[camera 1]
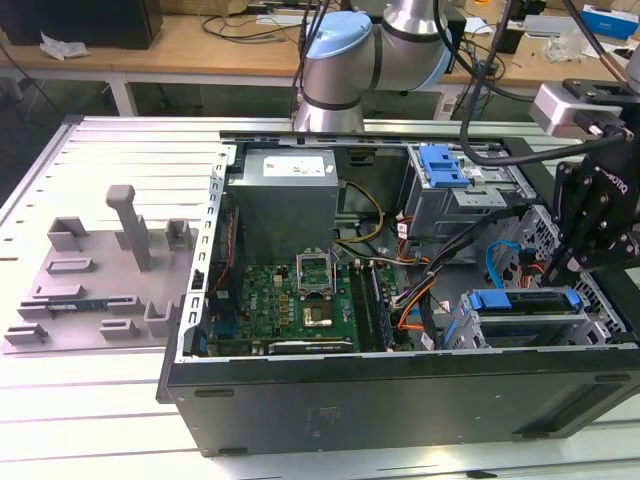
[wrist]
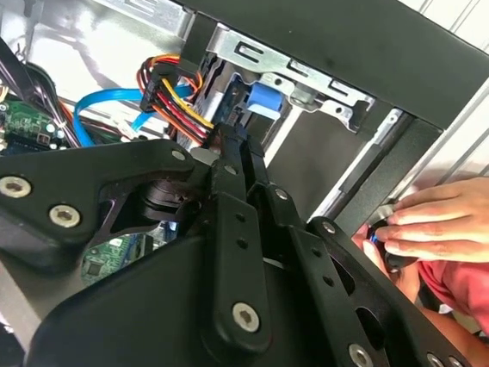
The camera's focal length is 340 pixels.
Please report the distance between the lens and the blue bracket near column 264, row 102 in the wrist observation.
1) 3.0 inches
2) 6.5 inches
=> 2
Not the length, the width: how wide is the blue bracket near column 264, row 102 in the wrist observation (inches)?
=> 0.7 inches.
